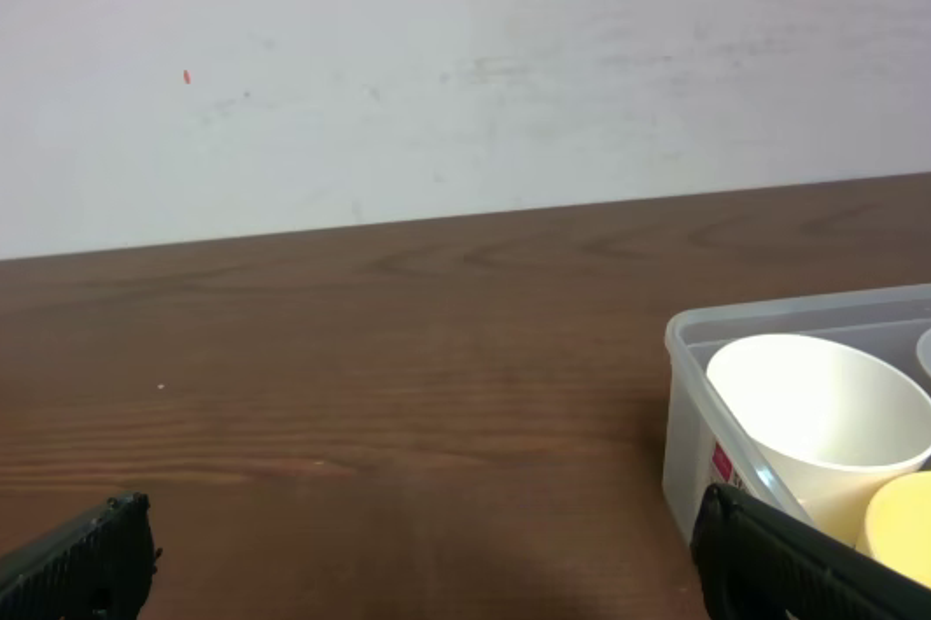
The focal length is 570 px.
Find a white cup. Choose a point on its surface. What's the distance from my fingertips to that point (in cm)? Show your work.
Where the fingertips would meet: pixel (406, 518), depth ≈ 9.5 cm
White cup: pixel (837, 417), depth ≈ 22.6 cm
Forward = object depth - fingertip depth = 22.6 - 9.5 = 13.1 cm
Right of the fingertips ≈ 17.2 cm
Down from the fingertips ≈ 0.7 cm
Straight-line distance = √(forward² + right² + down²) = √(13.1² + 17.2² + 0.7²) = 21.6 cm
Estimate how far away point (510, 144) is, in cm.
55.7
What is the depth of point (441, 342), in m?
0.42
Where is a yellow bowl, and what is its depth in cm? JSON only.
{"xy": [916, 524], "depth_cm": 17.9}
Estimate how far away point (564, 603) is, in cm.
24.8
